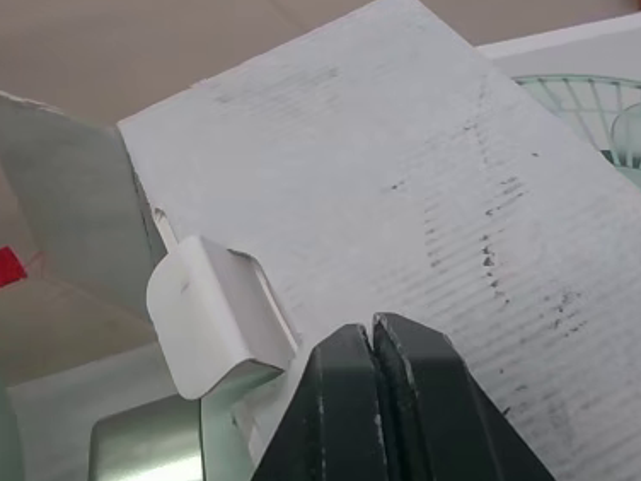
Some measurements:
Input: The surface at (287, 423) closer than 40 millimeters to the lens?
a: Yes
b: No
Output: b: No
Input: The surface at (145, 176) closer than 60 millimeters to the lens?
a: Yes
b: No
Output: b: No
Input: The surface at (164, 237) closer than 190 millimeters to the lens?
a: Yes
b: No
Output: a: Yes
Input: The surface at (462, 195) closer than 180 millimeters to the lens?
a: No
b: Yes
Output: b: Yes
Input: The surface at (573, 239) closer than 200 millimeters to the lens?
a: Yes
b: No
Output: a: Yes
Input: The surface at (612, 466) closer than 150 millimeters to the lens?
a: No
b: Yes
Output: b: Yes
